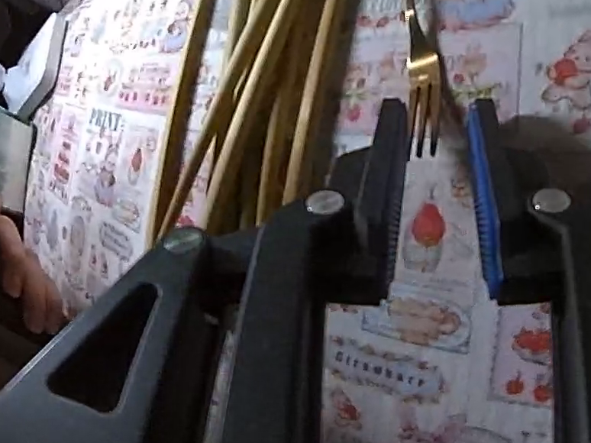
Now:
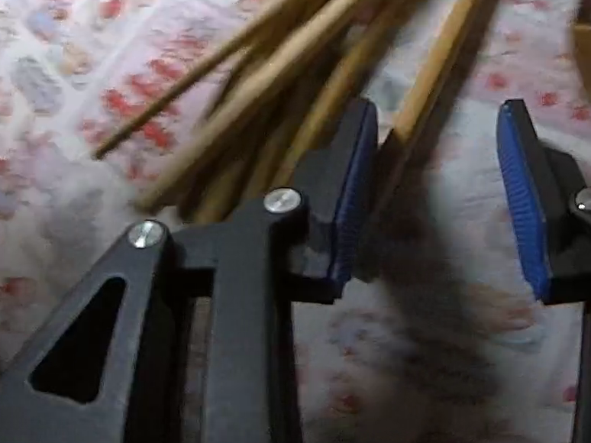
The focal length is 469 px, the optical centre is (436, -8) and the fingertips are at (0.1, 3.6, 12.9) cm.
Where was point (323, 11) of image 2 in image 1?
[241, 97]
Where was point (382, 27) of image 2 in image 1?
[290, 98]
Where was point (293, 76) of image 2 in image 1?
[237, 170]
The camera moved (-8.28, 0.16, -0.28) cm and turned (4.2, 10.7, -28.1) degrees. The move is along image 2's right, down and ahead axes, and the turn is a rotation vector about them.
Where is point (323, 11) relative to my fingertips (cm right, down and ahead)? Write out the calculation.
Same point in image 1: (241, 97)
Lens distortion: too large to triangulate
Depth ≈ 14.5 cm
Right of the camera = (x - centre x) × depth / focal length = (323 - 436) × 14.5 / 469 = -3.5 cm
Down from the camera = (y - centre y) × depth / focal length = (11 - (-8)) × 14.5 / 469 = 0.6 cm
From the fingertips = (right, down, depth) - fingertips = (-3.5, 0.6, 14.5) - (0.1, 3.6, 12.9) = (-3.6, -3.0, 1.6) cm
Is that point where the fingertips would close? no
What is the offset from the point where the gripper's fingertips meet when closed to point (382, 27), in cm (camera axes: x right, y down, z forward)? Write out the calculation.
Same point in image 1: (290, 98)
Lens distortion: small
Without the rotation = (290, 98) rotated by (-4.2, -10.7, 28.1) degrees = (141, 32)
Shift in x = 141 - 382 = -241 px
Pixels from centre = 141 - 436 = -295 px
Depth = (focal length × move right - pixels from centre × move ahead) / shift = (469 × (-8.28) - (-295) × (-0.28)) / (-241) = (-3883.32 - 82.6) / (-241) = -3965.92 / (-241) = 16.5 cm
Right of the camera = (x - centre x) × depth / focal length = (382 - 436) × 16.5 / 469 = -1.9 cm
Down from the camera = (y - centre y) × depth / focal length = (27 - (-8)) × 16.5 / 469 = 1.2 cm
From the fingertips = (right, down, depth) - fingertips = (-1.9, 1.2, 16.5) - (0.1, 3.6, 12.9) = (-2.0, -2.4, 3.6) cm
Is that point where the fingertips would close? no
